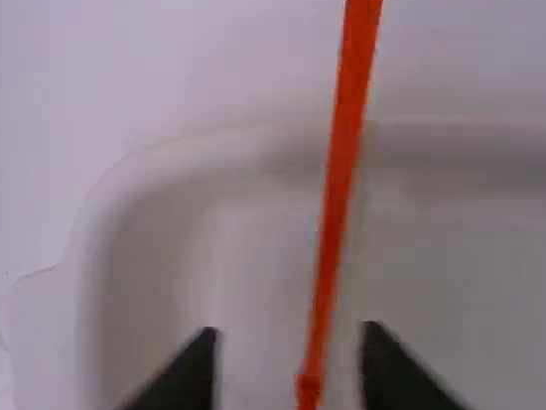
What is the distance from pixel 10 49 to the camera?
0.545ft

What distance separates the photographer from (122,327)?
13.1 centimetres

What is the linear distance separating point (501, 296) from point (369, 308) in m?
0.04

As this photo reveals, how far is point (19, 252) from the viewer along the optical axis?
0.586 feet

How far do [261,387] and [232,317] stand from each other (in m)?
0.03

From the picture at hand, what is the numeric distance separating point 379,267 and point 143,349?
8.8 centimetres

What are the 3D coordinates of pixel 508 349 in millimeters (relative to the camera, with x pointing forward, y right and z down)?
(121, 76, 47)

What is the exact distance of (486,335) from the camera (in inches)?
4.83

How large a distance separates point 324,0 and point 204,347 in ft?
0.37

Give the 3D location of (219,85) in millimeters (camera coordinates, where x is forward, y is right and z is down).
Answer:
(141, -19, -43)

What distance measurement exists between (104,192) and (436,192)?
0.327ft

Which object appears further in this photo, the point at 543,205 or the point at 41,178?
the point at 41,178

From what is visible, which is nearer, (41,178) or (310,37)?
(310,37)

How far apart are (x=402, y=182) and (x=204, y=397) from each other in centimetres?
8.3

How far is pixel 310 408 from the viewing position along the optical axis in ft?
0.47

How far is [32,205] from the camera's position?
0.567ft

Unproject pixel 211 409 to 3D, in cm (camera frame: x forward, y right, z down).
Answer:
(8.5, -1.3, 4.5)

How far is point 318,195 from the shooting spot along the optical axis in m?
0.13

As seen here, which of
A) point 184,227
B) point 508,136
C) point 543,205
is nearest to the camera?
point 508,136

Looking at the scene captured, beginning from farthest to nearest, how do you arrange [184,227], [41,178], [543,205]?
[41,178], [184,227], [543,205]

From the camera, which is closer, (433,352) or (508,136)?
(508,136)

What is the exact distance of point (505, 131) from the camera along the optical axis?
0.290 feet

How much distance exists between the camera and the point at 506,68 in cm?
11.4
